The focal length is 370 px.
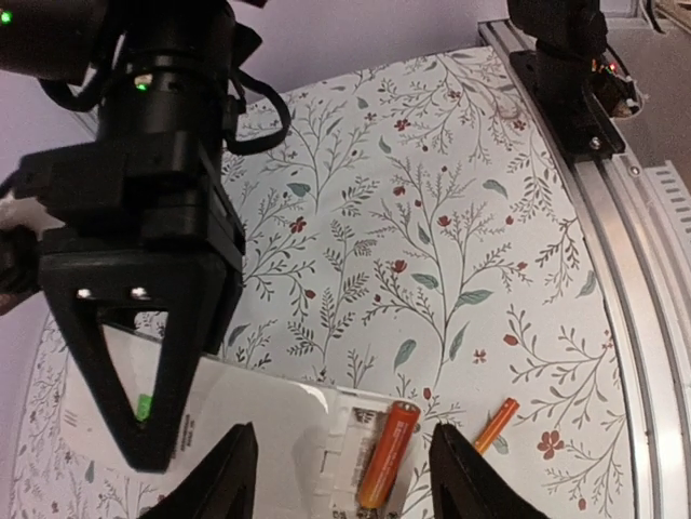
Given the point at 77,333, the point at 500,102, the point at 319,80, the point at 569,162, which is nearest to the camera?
the point at 77,333

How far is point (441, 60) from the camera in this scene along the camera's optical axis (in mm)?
441

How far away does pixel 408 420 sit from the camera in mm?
112

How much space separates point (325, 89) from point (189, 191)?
0.445 metres

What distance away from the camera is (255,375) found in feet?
0.385

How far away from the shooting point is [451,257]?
290 mm

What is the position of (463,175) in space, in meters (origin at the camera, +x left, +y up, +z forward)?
(-0.114, 0.073, 0.328)

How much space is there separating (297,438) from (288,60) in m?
0.543

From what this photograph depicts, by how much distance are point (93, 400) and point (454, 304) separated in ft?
0.786

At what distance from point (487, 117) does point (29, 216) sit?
0.397 meters

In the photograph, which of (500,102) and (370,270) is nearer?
(370,270)

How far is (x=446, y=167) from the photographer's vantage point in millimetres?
340

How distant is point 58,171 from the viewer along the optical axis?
83 mm

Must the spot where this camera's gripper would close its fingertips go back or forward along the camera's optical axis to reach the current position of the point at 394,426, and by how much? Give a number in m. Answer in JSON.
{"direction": "forward", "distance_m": 0.020}

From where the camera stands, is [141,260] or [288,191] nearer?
[141,260]

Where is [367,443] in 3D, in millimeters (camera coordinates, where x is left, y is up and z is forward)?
(-9, -67, 119)

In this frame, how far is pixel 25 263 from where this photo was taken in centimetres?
12.0

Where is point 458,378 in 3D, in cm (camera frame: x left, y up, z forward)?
(-8.1, -8.7, 23.9)

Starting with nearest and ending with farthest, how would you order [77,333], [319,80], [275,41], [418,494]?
[77,333], [418,494], [275,41], [319,80]

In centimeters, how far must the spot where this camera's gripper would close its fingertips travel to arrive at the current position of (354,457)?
3.1

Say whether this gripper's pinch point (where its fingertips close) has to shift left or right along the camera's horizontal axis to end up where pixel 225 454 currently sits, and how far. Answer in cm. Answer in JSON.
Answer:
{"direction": "left", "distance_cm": 2.7}

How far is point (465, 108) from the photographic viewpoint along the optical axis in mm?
375

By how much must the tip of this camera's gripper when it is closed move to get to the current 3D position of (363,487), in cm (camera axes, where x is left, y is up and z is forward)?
(-0.7, -3.0, 2.1)

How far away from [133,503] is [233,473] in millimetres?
316

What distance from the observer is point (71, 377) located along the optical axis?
10.7cm

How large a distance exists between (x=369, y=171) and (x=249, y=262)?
0.152 metres

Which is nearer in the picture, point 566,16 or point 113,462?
point 113,462
